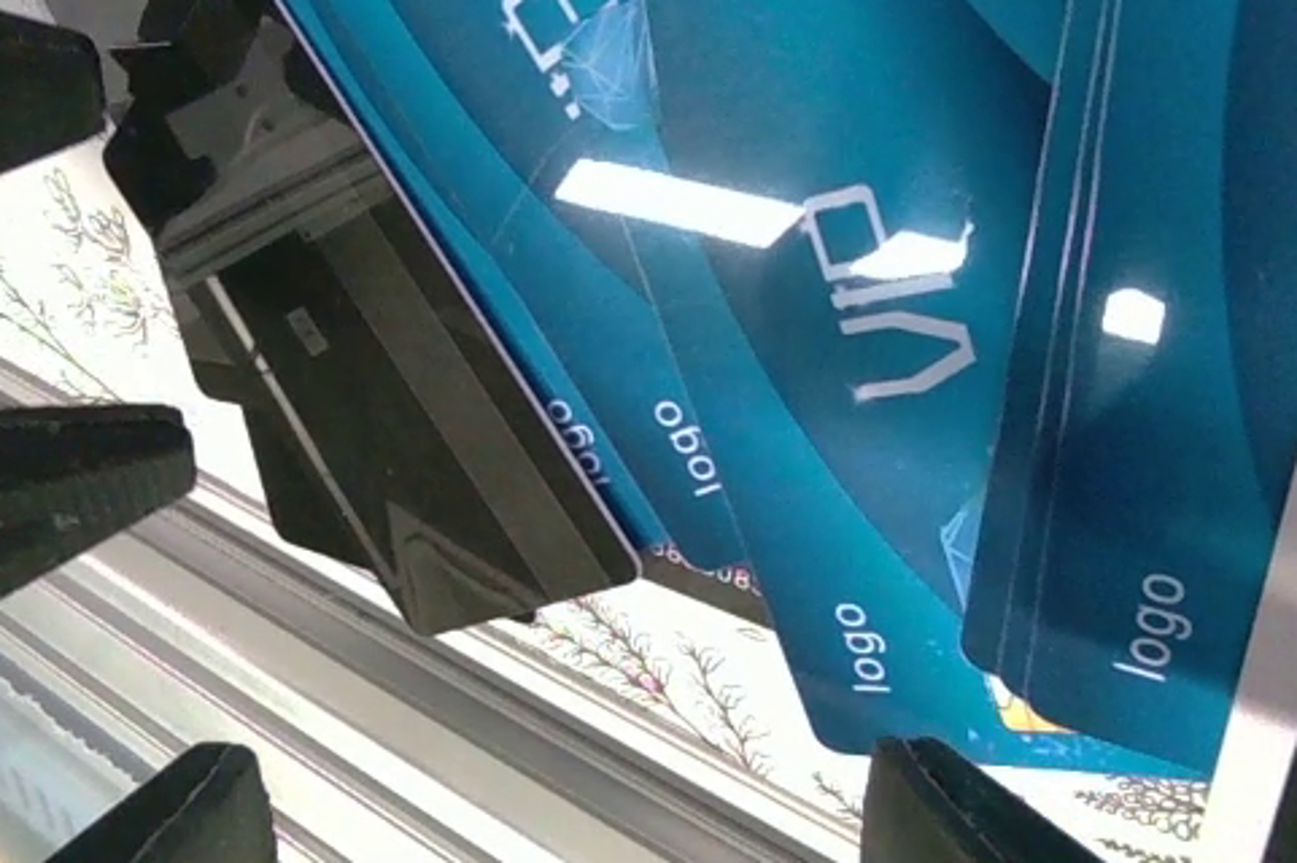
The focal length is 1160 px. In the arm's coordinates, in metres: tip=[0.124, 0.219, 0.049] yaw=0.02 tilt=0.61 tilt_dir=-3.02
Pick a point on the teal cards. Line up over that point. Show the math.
Teal cards: at (815, 271)
Where the gripper would land: (789, 563)
Error right in the picture ≈ 0.001 m
Error up in the picture ≈ 0.034 m
Picture right, in the arm's axes = (cos(yaw), sin(yaw)) = (cos(0.02), sin(0.02)) = (1.000, 0.020)
Picture up, in the arm's axes = (-sin(yaw), cos(yaw)) = (-0.020, 1.000)
Move = error right * picture right + error up * picture up = 0.001 * (1.000, 0.020) + 0.034 * (-0.020, 1.000) = (0.000, 0.034) m
New position = tip + move = (0.124, 0.219) + (0.000, 0.034) = (0.124, 0.253) m
Length of the move = sqrt(0.000^2 + 0.034^2) = 0.034 m
Lined up before moving (within 0.02 m)? 0.034 >= 0.02, so no
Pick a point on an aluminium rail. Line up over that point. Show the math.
Aluminium rail: at (489, 732)
Where the gripper would land: (789, 563)
Error right in the picture ≈ -0.049 m
Error up in the picture ≈ -0.056 m
Picture right, in the arm's axes = (cos(yaw), sin(yaw)) = (cos(0.02), sin(0.02)) = (1.000, 0.020)
Picture up, in the arm's axes = (-sin(yaw), cos(yaw)) = (-0.020, 1.000)
Move = error right * picture right + error up * picture up = -0.049 * (1.000, 0.020) + (-0.056) * (-0.020, 1.000) = (-0.048, -0.057) m
New position = tip + move = (0.124, 0.219) + (-0.048, -0.057) = (0.076, 0.162) m
Length of the move = sqrt((-0.048)^2 + (-0.057)^2) = 0.075 m
Lined up before moving (within 0.02 m)? 0.075 >= 0.02, so no
